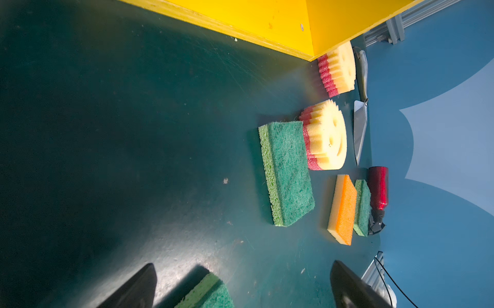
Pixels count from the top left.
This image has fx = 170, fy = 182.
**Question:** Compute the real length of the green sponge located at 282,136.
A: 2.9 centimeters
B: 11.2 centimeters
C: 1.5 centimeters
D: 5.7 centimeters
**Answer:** B: 11.2 centimeters

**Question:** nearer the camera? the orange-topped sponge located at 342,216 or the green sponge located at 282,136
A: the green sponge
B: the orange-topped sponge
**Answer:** A: the green sponge

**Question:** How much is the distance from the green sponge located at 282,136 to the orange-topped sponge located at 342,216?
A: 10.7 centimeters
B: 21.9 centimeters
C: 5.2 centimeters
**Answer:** B: 21.9 centimeters

